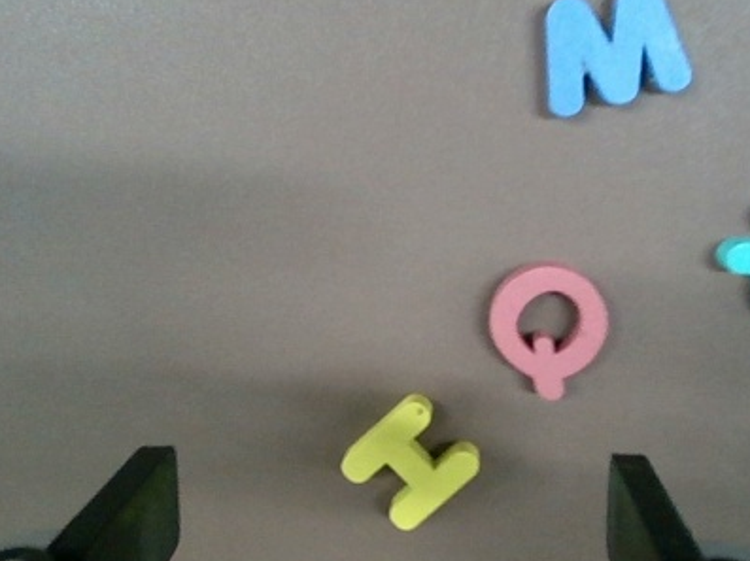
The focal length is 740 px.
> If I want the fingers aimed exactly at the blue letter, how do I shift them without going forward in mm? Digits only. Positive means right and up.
+57, +102
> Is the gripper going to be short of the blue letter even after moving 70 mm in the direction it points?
no
